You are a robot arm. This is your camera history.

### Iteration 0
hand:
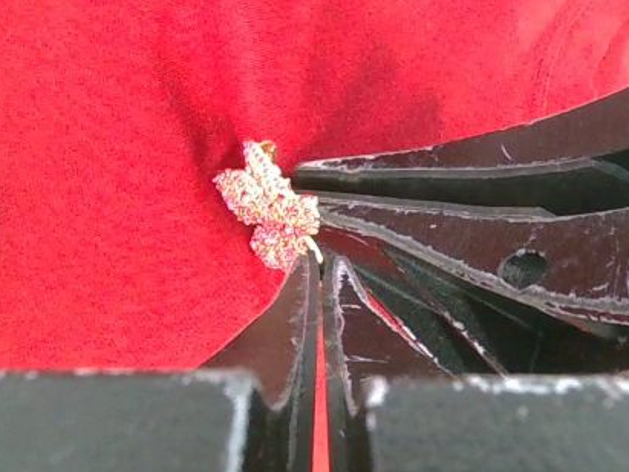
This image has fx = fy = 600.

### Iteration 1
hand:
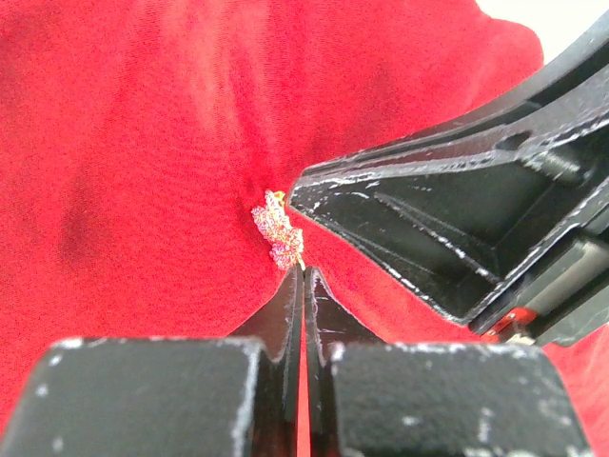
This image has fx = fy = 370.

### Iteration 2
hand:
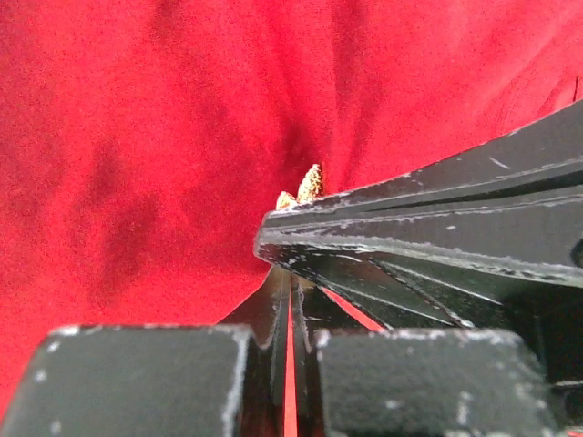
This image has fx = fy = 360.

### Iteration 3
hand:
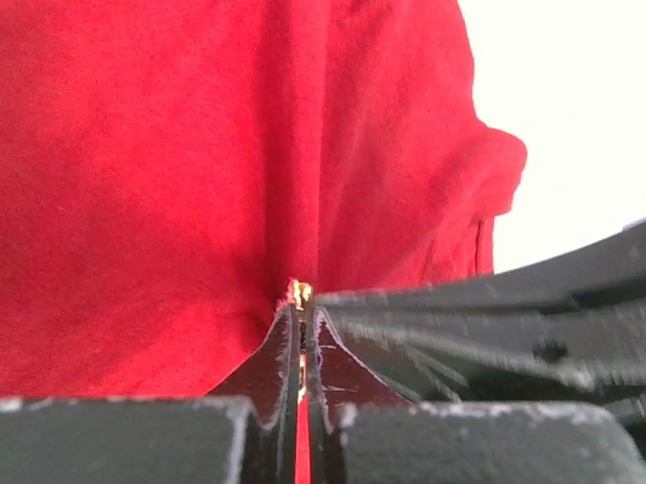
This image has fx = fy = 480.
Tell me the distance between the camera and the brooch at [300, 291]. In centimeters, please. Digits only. 16.7
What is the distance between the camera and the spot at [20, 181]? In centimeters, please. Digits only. 11.5
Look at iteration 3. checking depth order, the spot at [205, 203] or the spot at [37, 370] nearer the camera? spot at [37, 370]
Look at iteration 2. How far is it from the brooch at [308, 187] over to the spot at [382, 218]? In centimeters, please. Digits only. 6.1
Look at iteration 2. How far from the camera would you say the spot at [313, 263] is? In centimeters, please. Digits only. 10.0
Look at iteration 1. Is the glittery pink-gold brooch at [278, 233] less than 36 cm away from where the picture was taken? Yes
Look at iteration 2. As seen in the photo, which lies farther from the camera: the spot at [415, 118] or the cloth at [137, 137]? spot at [415, 118]
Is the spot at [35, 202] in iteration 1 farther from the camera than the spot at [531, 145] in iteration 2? Yes
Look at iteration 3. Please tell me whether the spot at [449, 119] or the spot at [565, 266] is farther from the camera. spot at [449, 119]
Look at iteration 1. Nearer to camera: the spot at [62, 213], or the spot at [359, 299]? spot at [62, 213]
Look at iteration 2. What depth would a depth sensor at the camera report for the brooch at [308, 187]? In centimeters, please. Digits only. 14.3
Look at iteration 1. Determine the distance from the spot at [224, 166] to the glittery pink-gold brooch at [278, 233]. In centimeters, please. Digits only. 3.8
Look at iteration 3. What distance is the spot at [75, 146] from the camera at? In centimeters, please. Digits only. 12.3
